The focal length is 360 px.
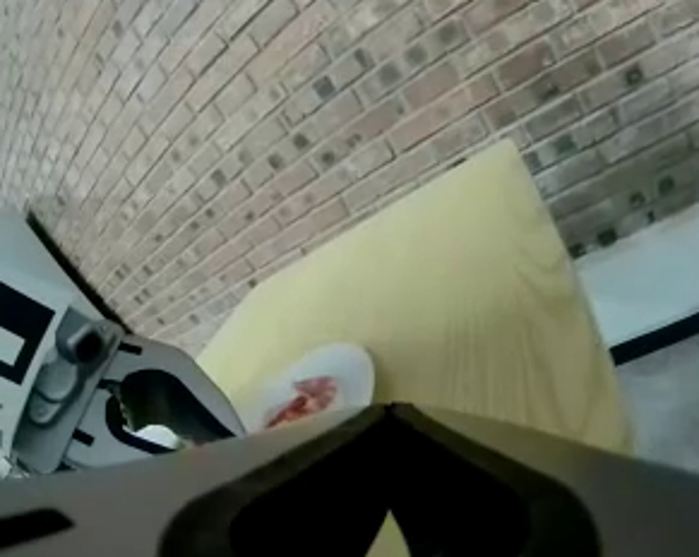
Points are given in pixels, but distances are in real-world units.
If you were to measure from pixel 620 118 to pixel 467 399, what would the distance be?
68.4cm

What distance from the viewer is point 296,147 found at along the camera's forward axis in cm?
78.7

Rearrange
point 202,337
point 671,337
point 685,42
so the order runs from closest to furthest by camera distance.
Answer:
point 685,42 < point 671,337 < point 202,337

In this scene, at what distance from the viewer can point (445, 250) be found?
0.336 m

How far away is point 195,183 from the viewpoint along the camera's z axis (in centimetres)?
93.5

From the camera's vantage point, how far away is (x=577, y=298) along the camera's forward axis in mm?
178

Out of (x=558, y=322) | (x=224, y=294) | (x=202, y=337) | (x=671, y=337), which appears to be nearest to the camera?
(x=558, y=322)

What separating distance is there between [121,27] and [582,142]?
1.124m

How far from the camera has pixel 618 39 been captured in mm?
456

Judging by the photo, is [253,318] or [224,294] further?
[224,294]

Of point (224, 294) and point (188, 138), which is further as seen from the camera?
point (224, 294)

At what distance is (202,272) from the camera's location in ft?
3.738

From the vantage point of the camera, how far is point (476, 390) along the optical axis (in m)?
0.184

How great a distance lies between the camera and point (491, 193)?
0.364m

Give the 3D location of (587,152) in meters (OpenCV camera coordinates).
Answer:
(0.473, -0.242, 0.599)

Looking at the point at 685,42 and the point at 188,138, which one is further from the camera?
the point at 188,138

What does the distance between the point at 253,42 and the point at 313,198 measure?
0.380 meters

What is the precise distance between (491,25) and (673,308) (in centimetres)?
78.1

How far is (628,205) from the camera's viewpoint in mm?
632

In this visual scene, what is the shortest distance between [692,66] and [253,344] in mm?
906

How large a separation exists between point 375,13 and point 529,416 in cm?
69.9

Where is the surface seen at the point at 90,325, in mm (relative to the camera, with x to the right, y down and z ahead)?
(-159, 32, 203)

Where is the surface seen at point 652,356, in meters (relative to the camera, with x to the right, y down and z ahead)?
(0.776, 0.231, 0.761)
